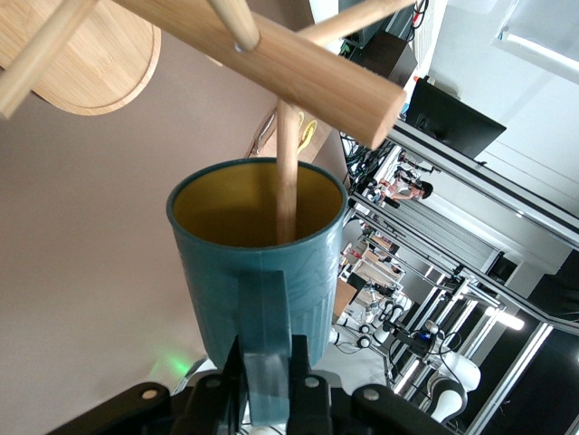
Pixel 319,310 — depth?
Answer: 15.7 centimetres
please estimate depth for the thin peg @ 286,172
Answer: 16.4 centimetres
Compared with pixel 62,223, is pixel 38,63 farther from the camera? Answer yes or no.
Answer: no
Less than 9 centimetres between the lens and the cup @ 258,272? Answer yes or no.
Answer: no
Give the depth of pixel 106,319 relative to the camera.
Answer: 59.9 centimetres
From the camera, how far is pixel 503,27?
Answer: 241.0 centimetres
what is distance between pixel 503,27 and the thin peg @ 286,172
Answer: 299.0 centimetres
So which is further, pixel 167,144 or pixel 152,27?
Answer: pixel 167,144
